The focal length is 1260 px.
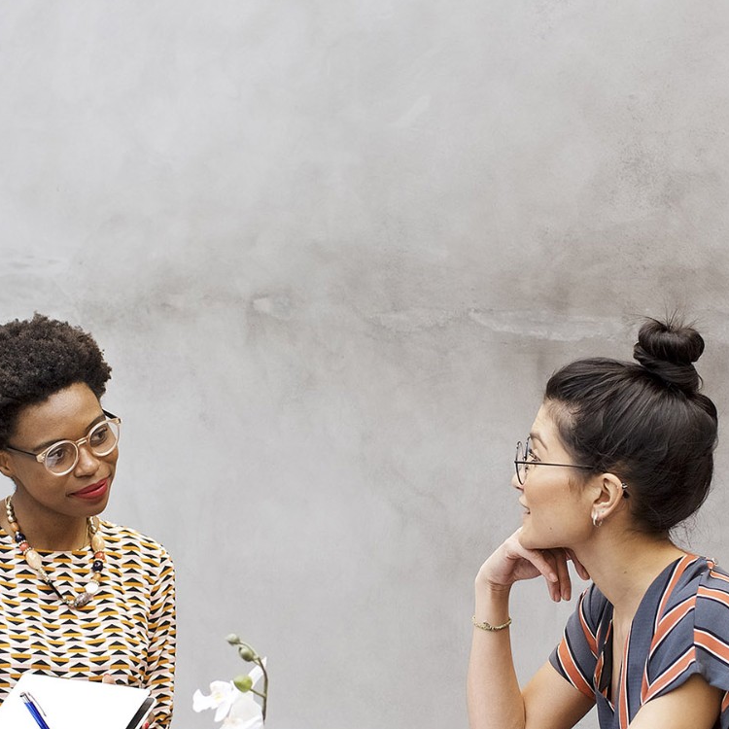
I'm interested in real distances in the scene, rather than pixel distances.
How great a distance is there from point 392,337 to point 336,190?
0.42 meters

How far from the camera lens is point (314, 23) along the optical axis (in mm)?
3405

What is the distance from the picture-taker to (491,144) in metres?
3.22

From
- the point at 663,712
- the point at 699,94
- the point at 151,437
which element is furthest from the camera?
the point at 151,437

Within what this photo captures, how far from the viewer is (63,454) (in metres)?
2.15

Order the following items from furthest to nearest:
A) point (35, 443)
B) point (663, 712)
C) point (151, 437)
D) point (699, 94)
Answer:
point (151, 437)
point (699, 94)
point (35, 443)
point (663, 712)

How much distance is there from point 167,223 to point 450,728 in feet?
5.29

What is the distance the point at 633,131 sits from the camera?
307cm

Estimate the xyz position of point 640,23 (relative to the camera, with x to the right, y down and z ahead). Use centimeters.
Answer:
(65, -80, 306)

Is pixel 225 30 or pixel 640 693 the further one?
pixel 225 30

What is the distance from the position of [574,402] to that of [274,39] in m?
1.93

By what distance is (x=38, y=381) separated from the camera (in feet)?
7.19

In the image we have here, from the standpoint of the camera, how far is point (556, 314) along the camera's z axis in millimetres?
3167

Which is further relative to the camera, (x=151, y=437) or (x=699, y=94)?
(x=151, y=437)

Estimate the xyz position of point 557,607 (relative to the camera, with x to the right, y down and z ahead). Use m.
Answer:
(0.49, 0.62, 3.19)

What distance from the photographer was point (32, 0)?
377 centimetres

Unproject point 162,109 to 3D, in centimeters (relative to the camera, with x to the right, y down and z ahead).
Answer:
(-57, -71, 359)

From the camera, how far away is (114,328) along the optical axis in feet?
12.1

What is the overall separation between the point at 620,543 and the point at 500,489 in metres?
1.40

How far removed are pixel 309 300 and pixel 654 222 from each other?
0.94 m

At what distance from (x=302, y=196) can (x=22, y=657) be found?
5.48ft

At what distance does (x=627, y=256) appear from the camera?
3087mm

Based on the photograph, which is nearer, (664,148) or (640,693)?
(640,693)
